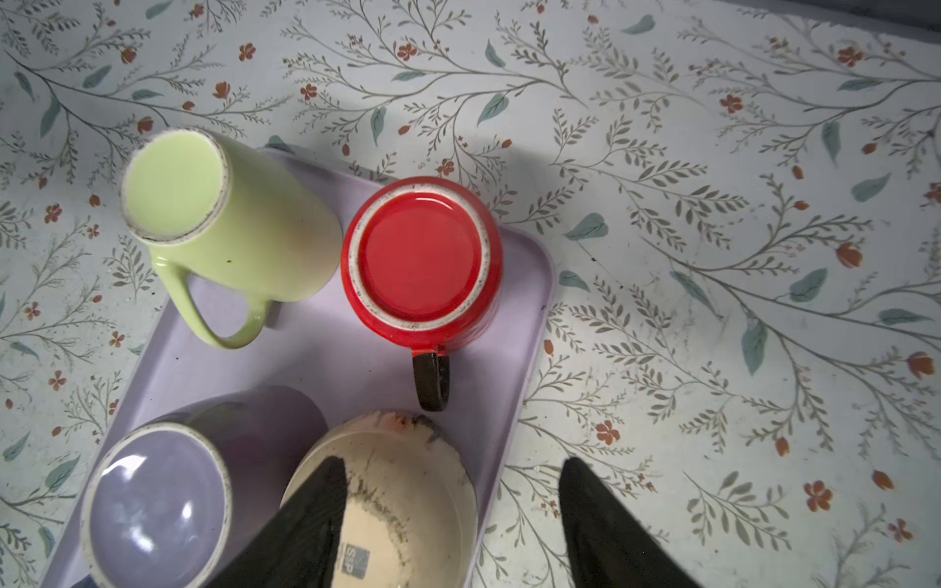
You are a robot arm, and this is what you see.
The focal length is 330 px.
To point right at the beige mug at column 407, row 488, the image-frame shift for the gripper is down.
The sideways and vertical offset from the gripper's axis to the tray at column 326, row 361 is 9 cm to the left and 7 cm down.
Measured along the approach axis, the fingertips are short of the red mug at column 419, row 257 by 9 cm.
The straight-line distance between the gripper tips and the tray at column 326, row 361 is 18 cm.
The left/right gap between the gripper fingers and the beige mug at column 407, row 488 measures 2 cm to the left.
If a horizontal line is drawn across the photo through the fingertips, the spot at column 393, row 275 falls above it.
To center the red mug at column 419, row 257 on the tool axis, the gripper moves 1 cm to the left and 3 cm up.
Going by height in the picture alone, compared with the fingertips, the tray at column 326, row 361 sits higher.
